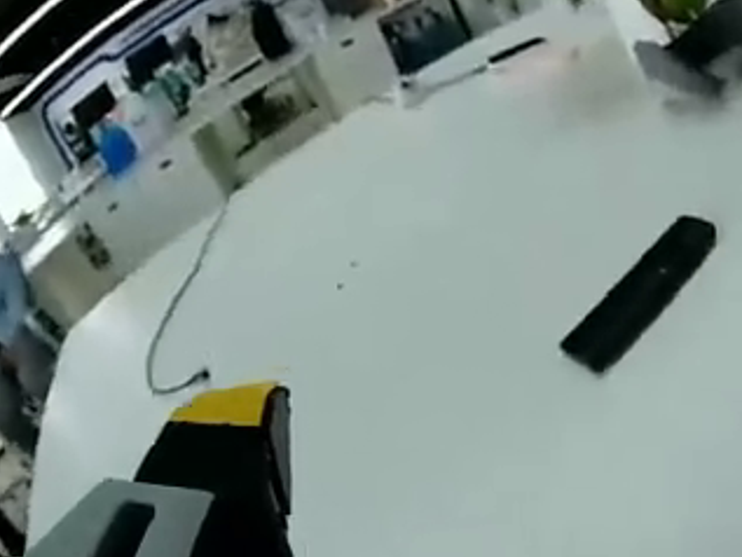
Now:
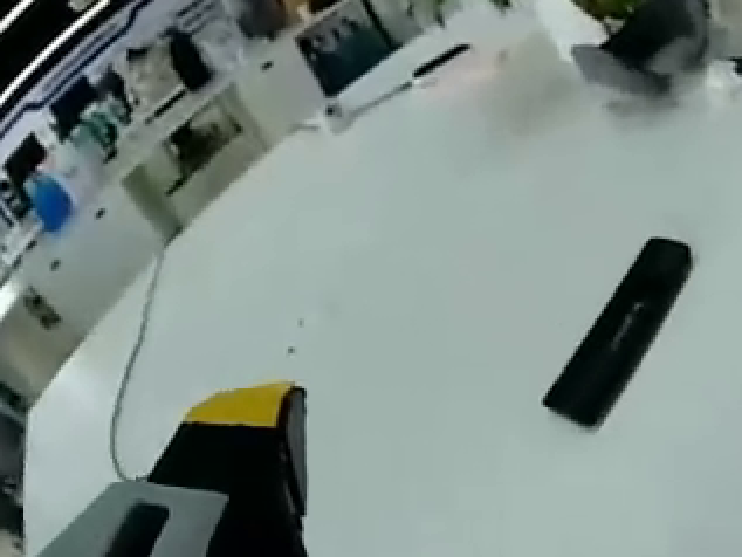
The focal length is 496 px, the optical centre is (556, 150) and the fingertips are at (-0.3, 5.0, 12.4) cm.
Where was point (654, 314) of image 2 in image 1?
[674, 280]
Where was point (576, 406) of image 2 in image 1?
[591, 353]
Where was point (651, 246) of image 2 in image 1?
[680, 223]
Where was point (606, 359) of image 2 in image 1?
[624, 315]
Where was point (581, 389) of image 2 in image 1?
[597, 339]
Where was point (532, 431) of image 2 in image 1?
[548, 373]
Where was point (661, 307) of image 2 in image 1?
[682, 275]
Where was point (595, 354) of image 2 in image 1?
[614, 310]
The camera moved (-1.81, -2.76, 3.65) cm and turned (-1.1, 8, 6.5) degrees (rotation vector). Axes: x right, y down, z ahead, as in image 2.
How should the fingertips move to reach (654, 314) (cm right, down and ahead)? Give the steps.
Match in image 1: (674, 280)
Lens distortion: small
Corrected for the turn = (674, 280) rotated by (1.1, -8, -6.5) degrees = (615, 257)
Disparity in y = 257 − 314 = -57 px
Pixels from centre = 257 − 150 = 107 px
Depth = (focal length × move down − pixels from centre × move ahead) ÷ disparity = (496 × (-2.76) − 107 × 3.65) ÷ (-57) = (-1368.96 − 390.55) ÷ (-57) = -1759.51 ÷ (-57) = 30.9 cm
Right of the camera ≈ 6.4 cm
Down from the camera ≈ 10.8 cm
From the fingertips = (right, down, depth) − fingertips = (6.4, 10.8, 30.9) − (-0.3, 5.0, 12.4) = (6.7, 5.8, 18.5) cm
Is that point where the fingertips would close? no
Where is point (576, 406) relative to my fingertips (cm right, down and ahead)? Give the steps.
Match in image 1: (591, 353)
Lens distortion: too large to triangulate
Estimated depth ≈ 27.3 cm
Right of the camera ≈ 1.3 cm
Down from the camera ≈ 15.5 cm
From the fingertips = (right, down, depth) − fingertips = (1.3, 15.5, 27.3) − (-0.3, 5.0, 12.4) = (1.6, 10.5, 14.9) cm
Is that point where the fingertips would close? no
